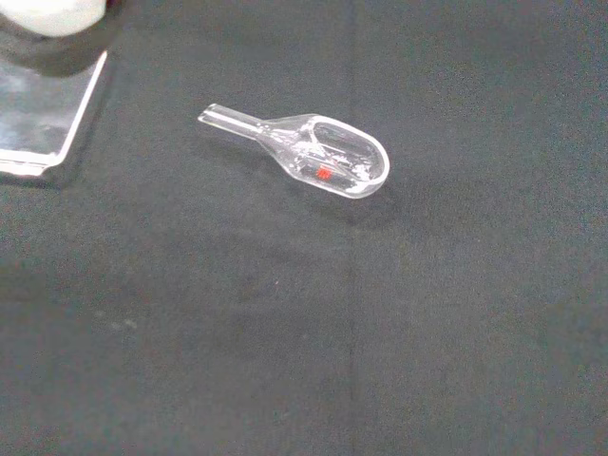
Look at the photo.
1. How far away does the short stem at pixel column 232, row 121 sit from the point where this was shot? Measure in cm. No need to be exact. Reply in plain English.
It's about 32 cm away.
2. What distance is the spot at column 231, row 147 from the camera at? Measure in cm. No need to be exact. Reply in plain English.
I'd say 32 cm.
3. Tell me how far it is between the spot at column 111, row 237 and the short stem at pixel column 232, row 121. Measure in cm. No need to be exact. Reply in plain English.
approx 9 cm
